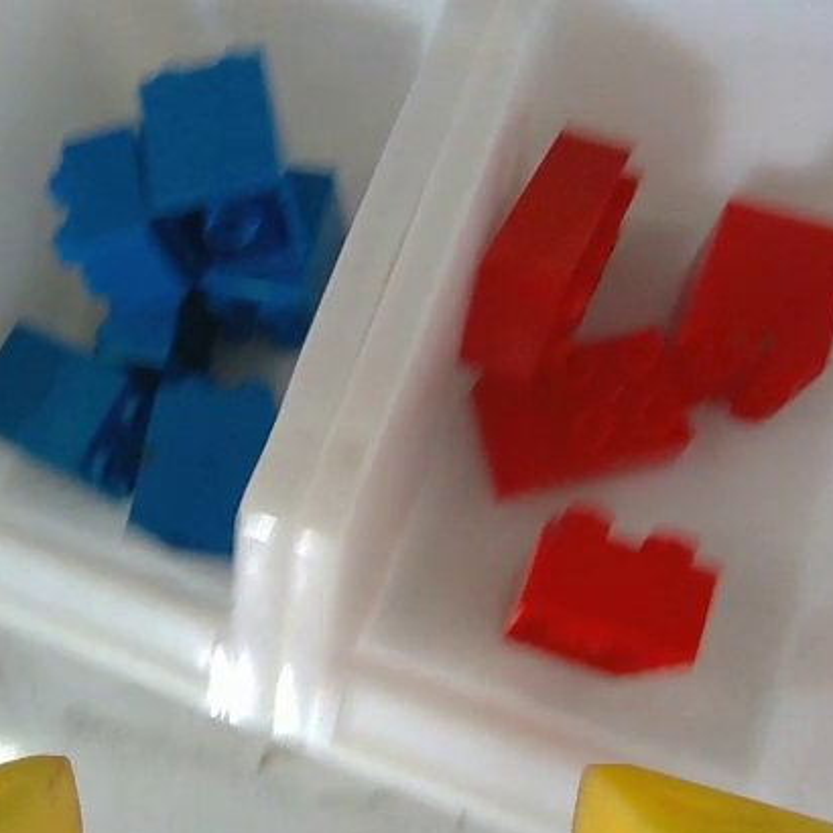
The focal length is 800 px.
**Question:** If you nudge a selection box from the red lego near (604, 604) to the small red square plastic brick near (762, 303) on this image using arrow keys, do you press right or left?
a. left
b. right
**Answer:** b

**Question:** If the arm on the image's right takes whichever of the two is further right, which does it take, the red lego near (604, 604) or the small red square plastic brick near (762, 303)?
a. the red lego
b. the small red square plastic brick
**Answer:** b

